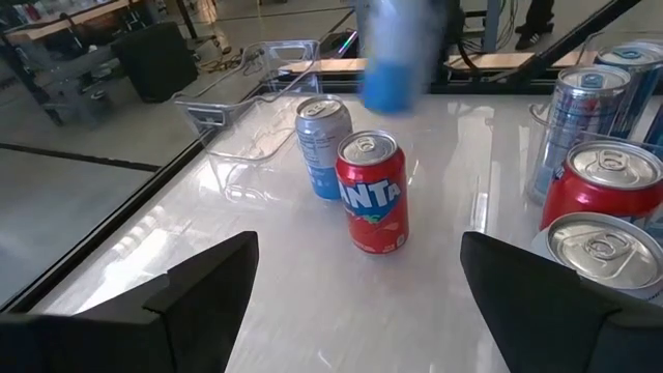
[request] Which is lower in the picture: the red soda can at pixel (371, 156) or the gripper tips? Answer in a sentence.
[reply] In the picture, the gripper tips appear lower than the red soda can at pixel (371, 156).
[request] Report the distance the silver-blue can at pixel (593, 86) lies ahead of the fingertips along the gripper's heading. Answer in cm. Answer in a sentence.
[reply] The silver-blue can at pixel (593, 86) lies ahead of the gripper tips, along the gripper axis, by 19.8 centimetres.
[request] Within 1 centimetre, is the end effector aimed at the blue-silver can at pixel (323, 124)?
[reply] no
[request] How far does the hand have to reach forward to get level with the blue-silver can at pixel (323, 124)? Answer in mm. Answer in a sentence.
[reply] To be level with the blue-silver can at pixel (323, 124), the gripper must still advance 277 millimetres.
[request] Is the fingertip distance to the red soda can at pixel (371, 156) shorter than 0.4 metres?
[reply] yes
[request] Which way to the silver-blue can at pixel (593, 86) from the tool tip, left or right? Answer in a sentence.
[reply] To reach the silver-blue can at pixel (593, 86), the hand has to go right.
